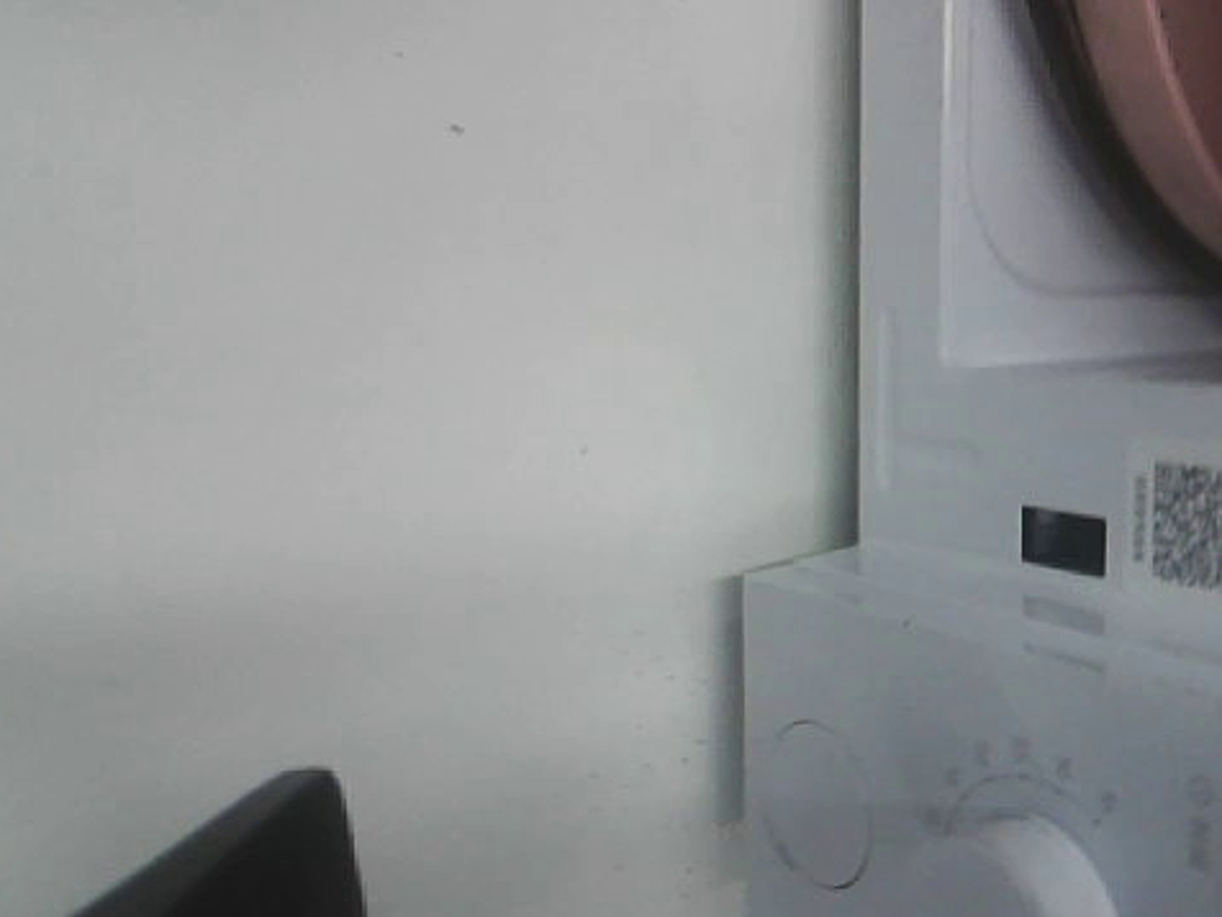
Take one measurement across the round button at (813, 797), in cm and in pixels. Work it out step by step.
Actual size ≈ 3.2 cm
Opposite edges: (792, 727), (840, 887)
Size in pixels = √((840 - 792)² + (887 - 727)²) = 167 px
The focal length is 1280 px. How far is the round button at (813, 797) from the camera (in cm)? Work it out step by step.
Distance = focal length × actual size / size in pixels = 1280 × 3.2 / 167 = 24.5 cm
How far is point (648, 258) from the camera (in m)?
0.273
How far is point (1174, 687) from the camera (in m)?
0.188
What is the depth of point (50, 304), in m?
0.206
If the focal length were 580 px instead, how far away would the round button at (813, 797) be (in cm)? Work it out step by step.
Distance = focal length × actual size / size in pixels = 580 × 3.2 / 167 = 11.1 cm
